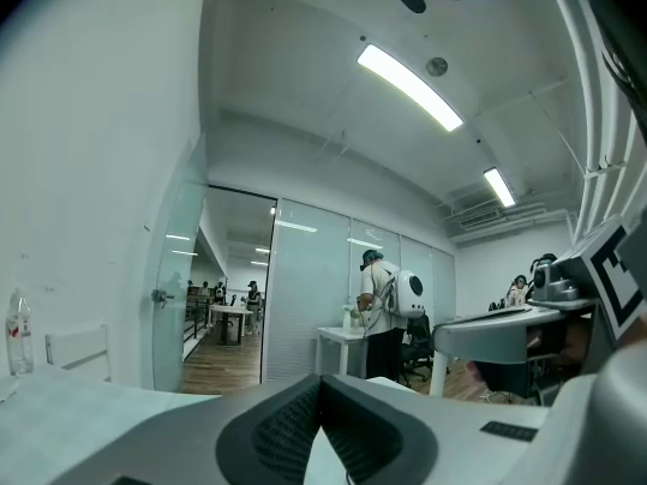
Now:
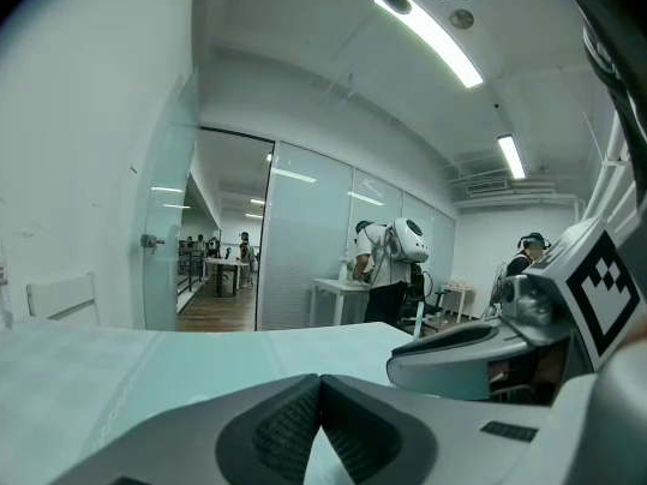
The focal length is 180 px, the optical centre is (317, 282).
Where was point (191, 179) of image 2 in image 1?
[200, 233]
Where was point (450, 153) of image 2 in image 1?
[441, 192]
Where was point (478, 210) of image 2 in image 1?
[474, 242]
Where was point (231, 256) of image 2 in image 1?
[236, 303]
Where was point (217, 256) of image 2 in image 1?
[223, 303]
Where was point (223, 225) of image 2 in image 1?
[229, 272]
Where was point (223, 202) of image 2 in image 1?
[230, 250]
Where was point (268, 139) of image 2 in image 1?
[271, 197]
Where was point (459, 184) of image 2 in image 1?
[453, 220]
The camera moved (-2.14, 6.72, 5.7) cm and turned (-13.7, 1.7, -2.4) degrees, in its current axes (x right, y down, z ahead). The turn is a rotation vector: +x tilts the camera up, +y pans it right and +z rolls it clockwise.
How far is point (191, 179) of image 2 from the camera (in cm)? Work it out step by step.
Same point in image 1: (200, 233)
Lens distortion: too large to triangulate
Estimated depth ≈ 205.5 cm
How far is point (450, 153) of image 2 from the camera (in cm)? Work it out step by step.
Same point in image 1: (441, 192)
Lens distortion: too large to triangulate
Estimated depth ≈ 243.3 cm
